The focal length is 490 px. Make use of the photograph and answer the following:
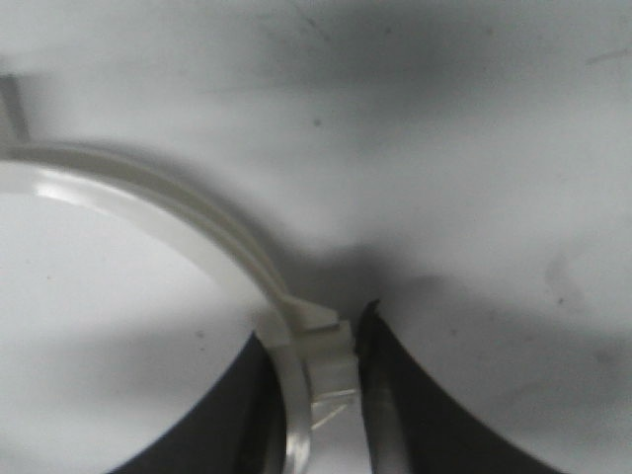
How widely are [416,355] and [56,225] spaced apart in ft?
0.314

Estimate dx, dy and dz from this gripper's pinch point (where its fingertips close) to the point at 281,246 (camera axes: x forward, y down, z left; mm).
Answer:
(5, -27, 11)

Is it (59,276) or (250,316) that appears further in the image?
(59,276)

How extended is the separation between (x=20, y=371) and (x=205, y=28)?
0.332ft

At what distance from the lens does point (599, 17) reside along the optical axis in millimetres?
108

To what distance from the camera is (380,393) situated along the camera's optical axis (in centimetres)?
8.1

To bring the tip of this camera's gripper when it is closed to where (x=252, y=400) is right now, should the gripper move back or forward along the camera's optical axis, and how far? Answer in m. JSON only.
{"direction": "back", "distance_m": 0.033}

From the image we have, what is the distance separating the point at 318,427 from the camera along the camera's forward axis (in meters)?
0.130

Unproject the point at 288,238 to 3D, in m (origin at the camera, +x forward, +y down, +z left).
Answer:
(0.121, 0.003, 0.006)

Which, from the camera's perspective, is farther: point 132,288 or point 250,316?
point 132,288

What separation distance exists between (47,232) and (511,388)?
12.5cm

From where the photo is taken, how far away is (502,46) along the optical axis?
11.0cm

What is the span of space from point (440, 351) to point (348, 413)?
29mm

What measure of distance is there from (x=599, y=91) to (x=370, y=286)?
69 millimetres

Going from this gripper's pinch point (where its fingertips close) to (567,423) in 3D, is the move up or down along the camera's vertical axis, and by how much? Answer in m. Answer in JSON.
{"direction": "down", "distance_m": 0.021}

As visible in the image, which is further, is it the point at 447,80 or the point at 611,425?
the point at 611,425

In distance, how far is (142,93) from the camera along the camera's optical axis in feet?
0.369

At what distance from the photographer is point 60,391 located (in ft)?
0.432

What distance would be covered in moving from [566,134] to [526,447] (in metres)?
0.084

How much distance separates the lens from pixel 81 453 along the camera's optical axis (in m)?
0.136

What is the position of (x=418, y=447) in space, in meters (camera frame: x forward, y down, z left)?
(0.066, 0.030, -0.014)

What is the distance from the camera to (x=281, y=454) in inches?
3.39

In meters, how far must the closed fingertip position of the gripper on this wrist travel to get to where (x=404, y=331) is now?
0.023

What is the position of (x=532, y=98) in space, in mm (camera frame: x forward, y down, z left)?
(112, -29, -50)

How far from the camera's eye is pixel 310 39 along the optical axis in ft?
0.360
